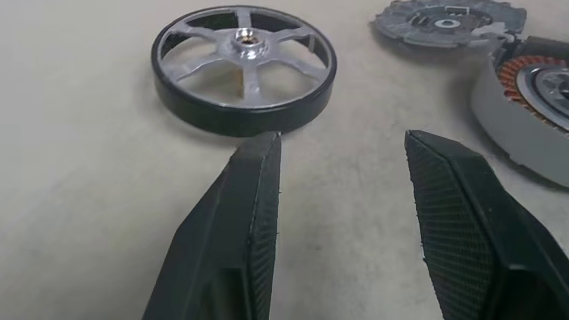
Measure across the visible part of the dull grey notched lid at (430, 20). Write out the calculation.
Actual span ≈ 8.6 cm
Opposite edges: (376, 18), (524, 24)
Apparent span = √((524 − 376)² + (24 − 18)²) = 148 px
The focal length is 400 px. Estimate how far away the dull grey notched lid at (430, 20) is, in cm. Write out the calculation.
Distance from the camera = focal length × actual span / apparent span = 400 × 8.6 / 148 = 23.2 cm
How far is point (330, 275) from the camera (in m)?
0.13
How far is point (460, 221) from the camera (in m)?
0.07
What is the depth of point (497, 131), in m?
0.18
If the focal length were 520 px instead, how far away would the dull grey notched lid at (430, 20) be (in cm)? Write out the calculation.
Distance from the camera = focal length × actual span / apparent span = 520 × 8.6 / 148 = 30.2 cm
